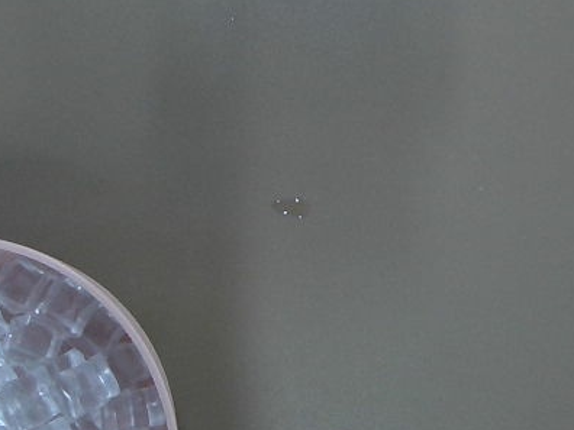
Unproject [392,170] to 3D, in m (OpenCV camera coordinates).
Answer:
(0.061, -0.026, 0.386)

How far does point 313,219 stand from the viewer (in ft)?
1.268

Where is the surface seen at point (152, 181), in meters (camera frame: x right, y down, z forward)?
(-0.078, -0.019, 0.387)

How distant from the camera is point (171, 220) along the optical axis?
0.387 m

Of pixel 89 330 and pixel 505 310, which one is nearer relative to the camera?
pixel 89 330

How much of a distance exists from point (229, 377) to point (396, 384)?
0.094 m

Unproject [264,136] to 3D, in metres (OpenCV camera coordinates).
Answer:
(-0.013, -0.046, 0.387)

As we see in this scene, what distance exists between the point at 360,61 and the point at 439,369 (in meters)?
0.182

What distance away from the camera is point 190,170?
0.387m

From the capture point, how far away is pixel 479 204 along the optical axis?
38.5 cm

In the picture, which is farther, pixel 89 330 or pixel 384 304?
pixel 384 304

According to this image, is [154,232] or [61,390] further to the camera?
[154,232]

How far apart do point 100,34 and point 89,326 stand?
17.1cm

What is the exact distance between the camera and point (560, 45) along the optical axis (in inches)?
15.13

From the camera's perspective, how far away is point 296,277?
0.386 meters

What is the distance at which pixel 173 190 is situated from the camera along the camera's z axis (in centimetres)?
38.7

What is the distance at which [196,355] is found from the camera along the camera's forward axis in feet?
1.269

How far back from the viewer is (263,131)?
0.387 m

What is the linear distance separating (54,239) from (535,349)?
11.07 inches

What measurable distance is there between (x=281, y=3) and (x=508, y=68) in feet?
0.450

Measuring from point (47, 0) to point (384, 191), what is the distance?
22.8 cm
